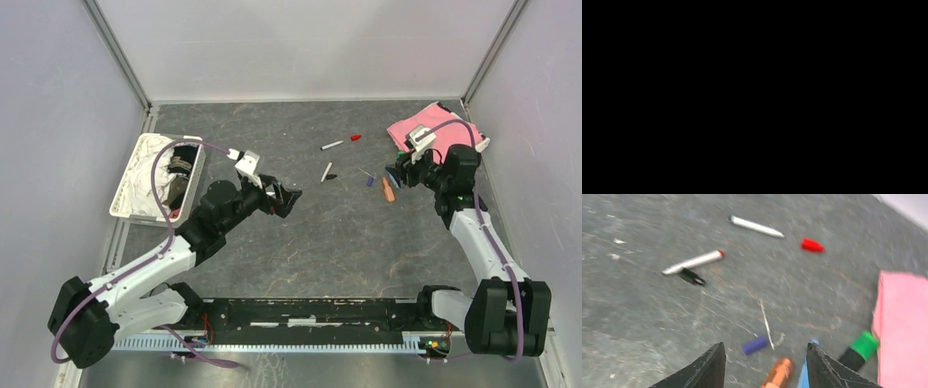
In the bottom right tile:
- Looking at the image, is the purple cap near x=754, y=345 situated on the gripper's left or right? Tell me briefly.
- Pretty sure it's left.
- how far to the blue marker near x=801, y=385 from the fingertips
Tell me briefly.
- The blue marker near x=801, y=385 is 17.6 centimetres away.
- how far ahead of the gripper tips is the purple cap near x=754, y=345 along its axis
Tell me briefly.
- Around 10.0 centimetres to go.
